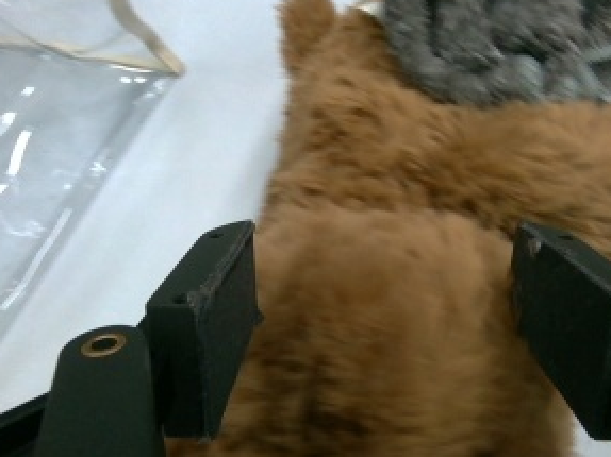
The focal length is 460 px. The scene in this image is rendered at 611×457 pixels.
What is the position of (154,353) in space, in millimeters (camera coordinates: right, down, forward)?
(-22, 18, 70)

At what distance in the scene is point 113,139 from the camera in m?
0.305

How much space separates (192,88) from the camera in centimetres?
32.6

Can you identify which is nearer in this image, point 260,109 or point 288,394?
point 288,394

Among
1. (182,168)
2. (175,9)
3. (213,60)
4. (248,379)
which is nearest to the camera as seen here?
(248,379)

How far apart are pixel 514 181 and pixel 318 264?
0.069 metres

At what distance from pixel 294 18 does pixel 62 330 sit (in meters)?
0.191

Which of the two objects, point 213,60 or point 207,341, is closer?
point 207,341

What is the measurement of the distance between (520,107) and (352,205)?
6.3cm

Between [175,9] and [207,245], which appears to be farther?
[175,9]

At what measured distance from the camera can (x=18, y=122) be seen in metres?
0.319

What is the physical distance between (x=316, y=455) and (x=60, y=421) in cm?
7.0

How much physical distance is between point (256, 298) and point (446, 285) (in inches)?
1.61

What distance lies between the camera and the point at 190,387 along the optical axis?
7.0cm

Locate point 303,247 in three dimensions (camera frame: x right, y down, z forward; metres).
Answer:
(0.000, 0.005, 0.112)

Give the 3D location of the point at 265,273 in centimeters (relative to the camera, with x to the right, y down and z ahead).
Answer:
(-0.9, 1.1, 11.1)

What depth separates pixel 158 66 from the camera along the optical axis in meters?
0.333

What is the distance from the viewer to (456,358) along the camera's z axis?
9.4cm

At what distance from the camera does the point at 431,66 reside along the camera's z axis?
156 millimetres

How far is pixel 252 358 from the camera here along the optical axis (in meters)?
0.098

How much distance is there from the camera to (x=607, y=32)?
16.0 centimetres

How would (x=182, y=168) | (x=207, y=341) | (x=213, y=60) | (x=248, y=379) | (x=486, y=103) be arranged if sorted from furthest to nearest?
1. (x=213, y=60)
2. (x=182, y=168)
3. (x=486, y=103)
4. (x=248, y=379)
5. (x=207, y=341)

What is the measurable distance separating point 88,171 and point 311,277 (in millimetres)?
236
